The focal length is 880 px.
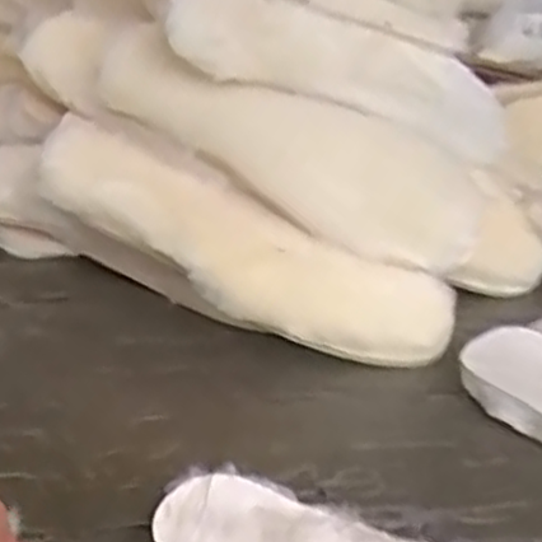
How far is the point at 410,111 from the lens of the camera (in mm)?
609

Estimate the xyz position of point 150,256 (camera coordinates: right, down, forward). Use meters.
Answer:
(-0.074, -0.009, 0.546)

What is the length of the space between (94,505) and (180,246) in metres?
0.184

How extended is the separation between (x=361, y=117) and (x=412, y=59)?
73 millimetres

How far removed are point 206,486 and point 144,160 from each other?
253mm

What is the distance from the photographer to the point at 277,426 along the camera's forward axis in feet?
1.529

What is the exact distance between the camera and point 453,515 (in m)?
0.420

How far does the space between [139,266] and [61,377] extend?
4.10 inches

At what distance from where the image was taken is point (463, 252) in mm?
556

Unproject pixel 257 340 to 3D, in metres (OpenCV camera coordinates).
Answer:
(-0.008, 0.042, 0.532)

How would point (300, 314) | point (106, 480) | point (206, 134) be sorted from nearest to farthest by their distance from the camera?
point (106, 480) → point (300, 314) → point (206, 134)

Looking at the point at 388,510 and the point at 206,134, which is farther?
the point at 206,134

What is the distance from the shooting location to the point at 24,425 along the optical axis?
44.5cm

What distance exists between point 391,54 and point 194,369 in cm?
26.4

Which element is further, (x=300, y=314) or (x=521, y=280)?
(x=521, y=280)

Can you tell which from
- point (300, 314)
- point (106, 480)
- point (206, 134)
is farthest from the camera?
point (206, 134)

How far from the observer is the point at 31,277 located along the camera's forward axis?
0.578m

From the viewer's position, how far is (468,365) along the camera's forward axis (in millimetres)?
511

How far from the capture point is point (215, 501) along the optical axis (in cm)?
38.3

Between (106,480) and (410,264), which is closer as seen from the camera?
(106,480)

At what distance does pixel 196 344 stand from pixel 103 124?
16.5 cm

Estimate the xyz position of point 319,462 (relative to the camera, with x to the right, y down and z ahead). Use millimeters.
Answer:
(25, 96, 441)

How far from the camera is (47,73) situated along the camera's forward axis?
612mm
